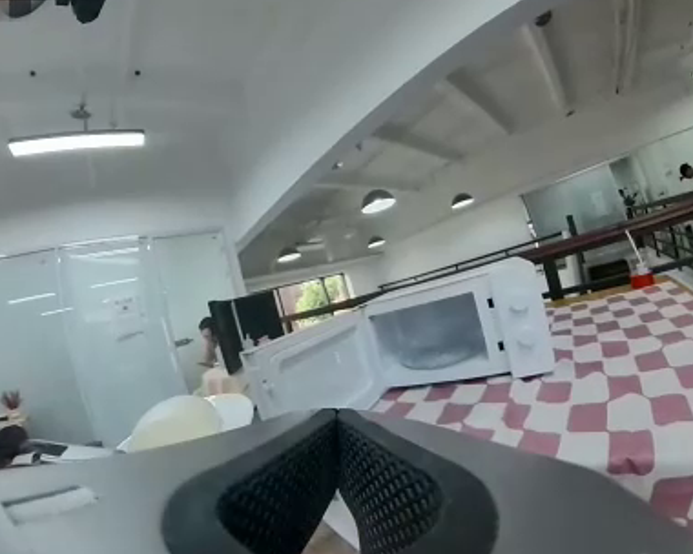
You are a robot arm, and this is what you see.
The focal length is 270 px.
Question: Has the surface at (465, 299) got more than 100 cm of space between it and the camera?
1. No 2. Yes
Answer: 1

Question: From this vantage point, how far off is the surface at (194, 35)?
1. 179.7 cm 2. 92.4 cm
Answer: 1

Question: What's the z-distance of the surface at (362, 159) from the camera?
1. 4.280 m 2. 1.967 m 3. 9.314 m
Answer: 1

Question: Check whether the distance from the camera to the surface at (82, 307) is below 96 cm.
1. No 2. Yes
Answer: 1

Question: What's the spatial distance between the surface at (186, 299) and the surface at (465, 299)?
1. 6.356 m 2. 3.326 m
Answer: 2

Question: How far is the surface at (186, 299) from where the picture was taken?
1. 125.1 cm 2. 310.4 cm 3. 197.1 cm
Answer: 2

